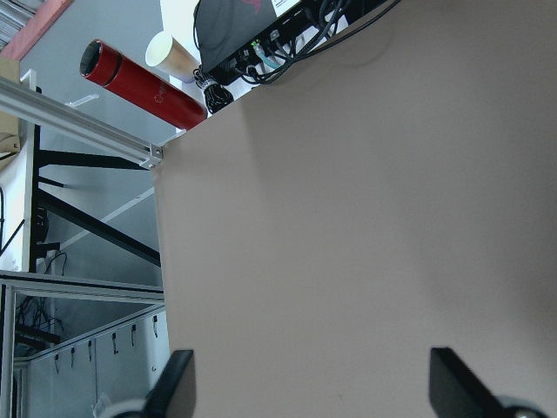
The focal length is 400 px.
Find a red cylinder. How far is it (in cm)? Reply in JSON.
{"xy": [109, 69], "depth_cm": 64.1}
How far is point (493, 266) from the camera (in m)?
0.41
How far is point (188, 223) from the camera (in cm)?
67.5
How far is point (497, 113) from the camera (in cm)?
45.0
